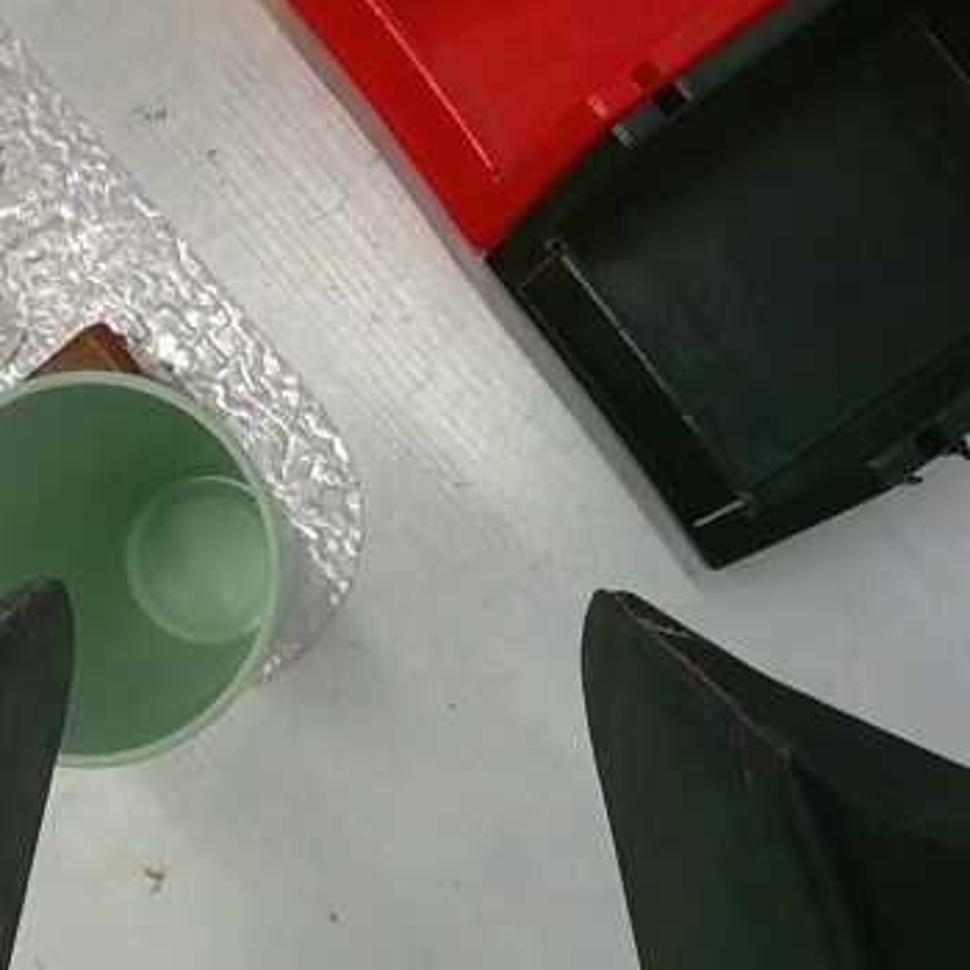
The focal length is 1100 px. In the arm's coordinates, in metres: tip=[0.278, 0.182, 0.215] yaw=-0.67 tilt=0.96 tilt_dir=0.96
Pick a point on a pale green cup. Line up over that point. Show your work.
Pale green cup: at (87, 480)
Going straight down, the gripper lands at: (385, 593)
Offset right in the picture ≈ -0.082 m
Offset up in the picture ≈ 0.032 m
Picture right, in the arm's axes = (cos(yaw), sin(yaw)) = (cos(-0.67), sin(-0.67)) = (0.784, -0.621)
Picture up, in the arm's axes = (-sin(yaw), cos(yaw)) = (0.621, 0.784)
Move = offset right × picture right + offset up × picture up = -0.082 × (0.784, -0.621) + 0.032 × (0.621, 0.784) = (-0.044, 0.076) m
New position = tip + move = (0.278, 0.182) + (-0.044, 0.076) = (0.234, 0.258) m
Length of the move = √((-0.044)² + 0.076²) = 0.088 m
Lined up to begin with (within 0.02 m)? 0.088 ≥ 0.02, so no
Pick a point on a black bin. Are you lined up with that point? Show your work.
Black bin: at (963, 151)
Going straight down, the gripper lands at: (385, 593)
Offset right in the picture ≈ 0.190 m
Offset up in the picture ≈ 0.145 m
Picture right, in the arm's axes = (cos(yaw), sin(yaw)) = (cos(-0.67), sin(-0.67)) = (0.784, -0.621)
Picture up, in the arm's axes = (-sin(yaw), cos(yaw)) = (0.621, 0.784)
Move = offset right × picture right + offset up × picture up = 0.190 × (0.784, -0.621) + 0.145 × (0.621, 0.784) = (0.239, -0.004) m
New position = tip + move = (0.278, 0.182) + (0.239, -0.004) = (0.517, 0.178) m
Length of the move = √(0.239² + (-0.004)²) = 0.239 m
Lined up (within 0.02 m)? 0.239 ≥ 0.02, so no
